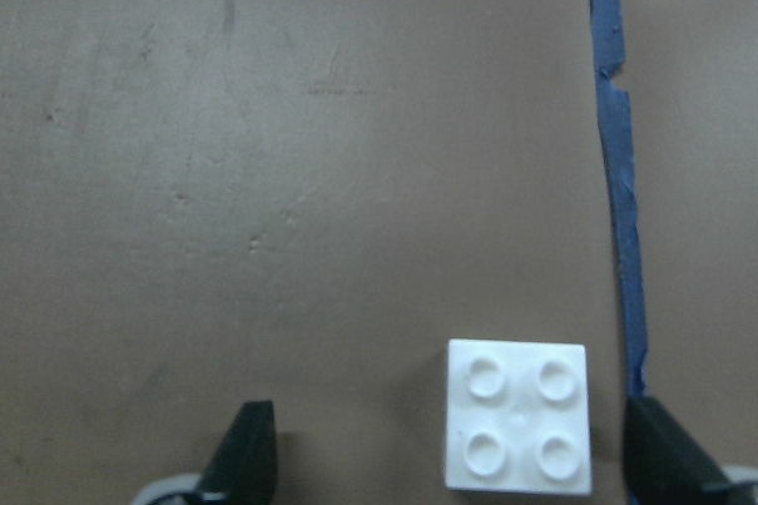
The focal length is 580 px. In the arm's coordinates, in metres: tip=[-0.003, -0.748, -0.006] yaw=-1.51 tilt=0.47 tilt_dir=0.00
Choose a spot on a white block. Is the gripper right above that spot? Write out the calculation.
White block: at (516, 424)
Spot straight below the gripper: (446, 414)
Offset right in the picture ≈ 0.013 m
Offset up in the picture ≈ -0.003 m
Picture right, in the arm's axes = (cos(yaw), sin(yaw)) = (cos(-1.51), sin(-1.51)) = (0.061, -0.998)
Picture up, in the arm's axes = (-sin(yaw), cos(yaw)) = (0.998, 0.061)
Move = offset right × picture right + offset up × picture up = 0.013 × (0.061, -0.998) + (-0.003) × (0.998, 0.061) = (-0.002, -0.013) m
Target = tip + move = (-0.003, -0.748) + (-0.002, -0.013) = (-0.005, -0.761) m
Length of the move = √((-0.002)² + (-0.013)²) = 0.013 m
Lined up (within 0.02 m)? 0.013 < 0.02, so yes
